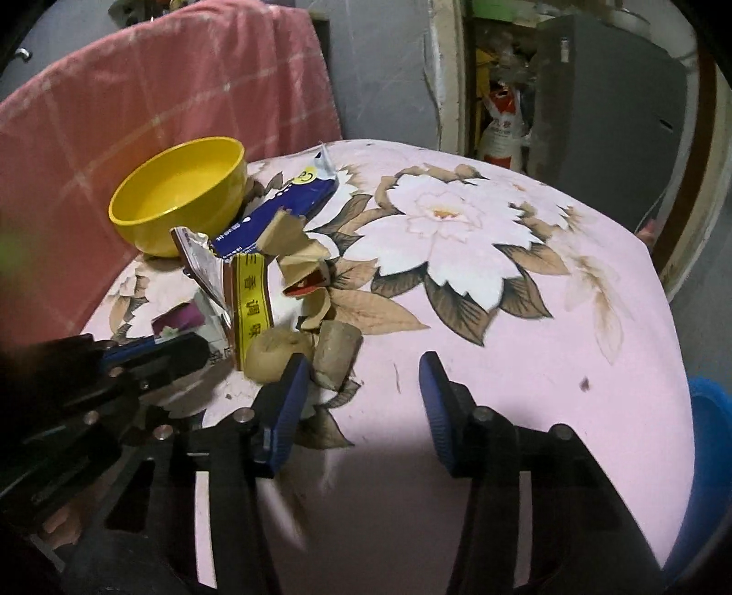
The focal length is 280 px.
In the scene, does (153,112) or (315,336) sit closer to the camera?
(315,336)

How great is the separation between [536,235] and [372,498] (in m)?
0.154

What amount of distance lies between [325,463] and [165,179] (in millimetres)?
308

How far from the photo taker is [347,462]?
0.320 ft

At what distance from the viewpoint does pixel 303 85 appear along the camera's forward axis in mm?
363

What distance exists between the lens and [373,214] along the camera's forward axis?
17.9cm

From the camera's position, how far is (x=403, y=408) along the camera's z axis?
0.357 feet

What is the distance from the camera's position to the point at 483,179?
184 millimetres

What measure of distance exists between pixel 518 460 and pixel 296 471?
8.4 centimetres

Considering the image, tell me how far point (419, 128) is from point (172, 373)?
0.588 metres

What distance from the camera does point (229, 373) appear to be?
134 mm

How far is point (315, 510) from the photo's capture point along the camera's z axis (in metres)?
0.083

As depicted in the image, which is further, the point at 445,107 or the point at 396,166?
the point at 445,107

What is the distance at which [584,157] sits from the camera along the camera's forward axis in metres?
0.615

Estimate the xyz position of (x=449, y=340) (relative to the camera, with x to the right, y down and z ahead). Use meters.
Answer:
(0.041, 0.023, 0.123)

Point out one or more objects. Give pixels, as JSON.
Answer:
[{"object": "blue bin", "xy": [703, 480]}]

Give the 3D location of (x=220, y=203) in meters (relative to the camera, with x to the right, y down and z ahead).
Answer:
(-0.108, -0.068, 0.191)

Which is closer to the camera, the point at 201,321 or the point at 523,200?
the point at 201,321
